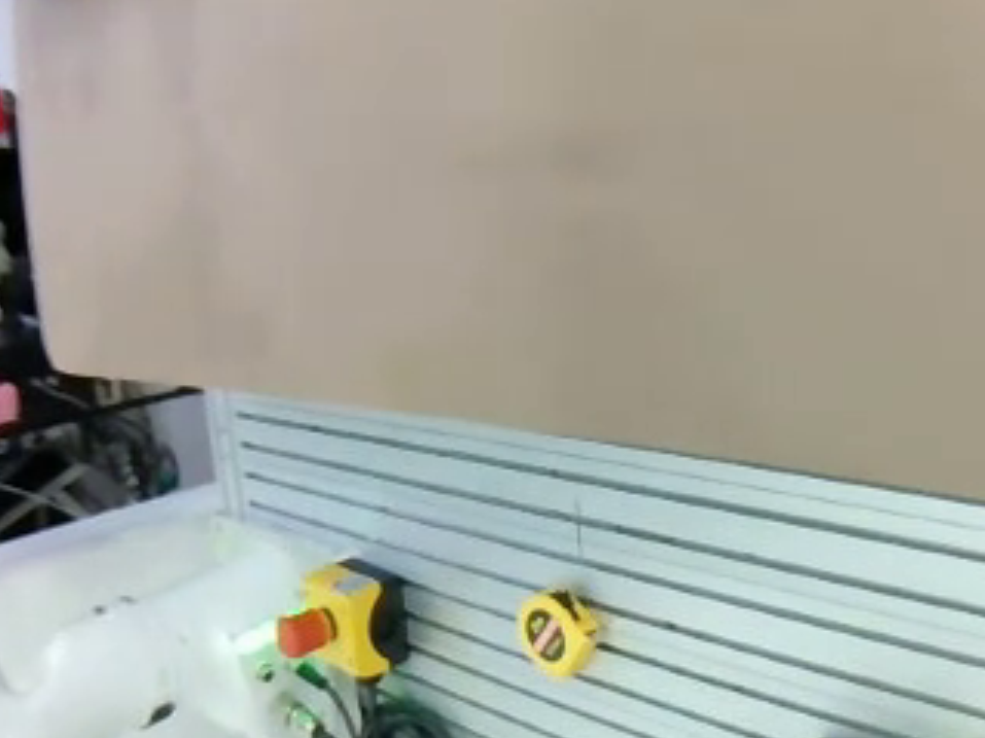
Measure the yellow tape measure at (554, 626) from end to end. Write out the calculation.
Real size ≈ 5.9 cm
Edges: (532, 597), (582, 664)
Apparent size = √((582 - 532)² + (664 - 597)²) = 84 px
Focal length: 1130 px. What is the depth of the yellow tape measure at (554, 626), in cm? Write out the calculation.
Depth = focal length · real size / apparent size = 1130 · 5.9 / 84 = 79.4 cm
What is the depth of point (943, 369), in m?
0.408
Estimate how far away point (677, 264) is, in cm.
47.6
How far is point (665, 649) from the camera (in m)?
0.746
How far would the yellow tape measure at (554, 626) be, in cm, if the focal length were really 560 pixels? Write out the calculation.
Depth = focal length · real size / apparent size = 560 · 5.9 / 84 = 39.3 cm
